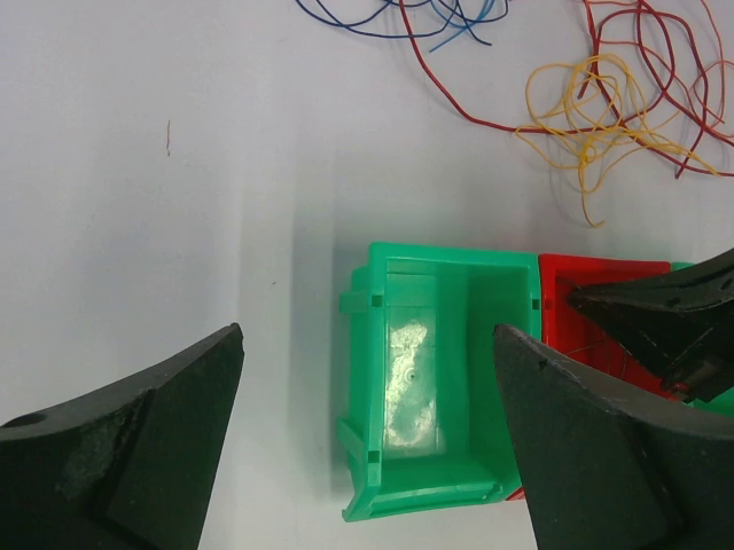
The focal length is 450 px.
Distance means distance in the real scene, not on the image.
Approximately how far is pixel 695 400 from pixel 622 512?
293mm

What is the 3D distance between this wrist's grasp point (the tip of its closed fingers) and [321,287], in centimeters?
18.7

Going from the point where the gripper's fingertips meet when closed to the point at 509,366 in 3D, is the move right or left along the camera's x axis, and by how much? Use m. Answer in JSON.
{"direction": "right", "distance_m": 0.043}

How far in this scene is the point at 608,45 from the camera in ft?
1.453

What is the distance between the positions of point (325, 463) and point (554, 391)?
25.9 cm

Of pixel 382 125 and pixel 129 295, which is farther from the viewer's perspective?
pixel 382 125

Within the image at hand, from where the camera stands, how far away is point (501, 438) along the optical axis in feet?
1.052

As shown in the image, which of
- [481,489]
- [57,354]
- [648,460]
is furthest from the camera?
[481,489]

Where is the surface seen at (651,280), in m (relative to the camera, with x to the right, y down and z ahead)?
(0.187, 0.001, 0.296)

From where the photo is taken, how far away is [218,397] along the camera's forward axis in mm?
126

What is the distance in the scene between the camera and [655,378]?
1.111ft

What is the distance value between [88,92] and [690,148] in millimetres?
550

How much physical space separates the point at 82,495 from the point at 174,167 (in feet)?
0.915

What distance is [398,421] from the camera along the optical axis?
0.340m

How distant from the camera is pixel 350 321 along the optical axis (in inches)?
12.79

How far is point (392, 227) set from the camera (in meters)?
0.354

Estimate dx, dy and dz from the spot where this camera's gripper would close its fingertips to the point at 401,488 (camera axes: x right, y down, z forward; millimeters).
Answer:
(22, 122, 147)

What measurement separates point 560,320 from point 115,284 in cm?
34.9

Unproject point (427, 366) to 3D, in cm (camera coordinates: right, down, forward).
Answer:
(4.4, 6.9, 35.1)

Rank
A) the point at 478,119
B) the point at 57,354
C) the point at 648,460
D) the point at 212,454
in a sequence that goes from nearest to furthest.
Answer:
the point at 648,460
the point at 212,454
the point at 57,354
the point at 478,119

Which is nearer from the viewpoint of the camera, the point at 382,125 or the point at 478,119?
the point at 382,125

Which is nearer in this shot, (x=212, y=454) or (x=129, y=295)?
(x=212, y=454)

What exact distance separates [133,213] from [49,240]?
51mm

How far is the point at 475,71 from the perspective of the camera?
15.39 inches

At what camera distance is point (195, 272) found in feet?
1.003

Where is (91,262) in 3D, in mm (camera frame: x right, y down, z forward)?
(-180, -10, 286)

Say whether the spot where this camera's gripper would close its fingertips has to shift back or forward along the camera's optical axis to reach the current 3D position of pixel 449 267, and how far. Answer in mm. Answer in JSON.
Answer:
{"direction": "forward", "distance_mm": 149}
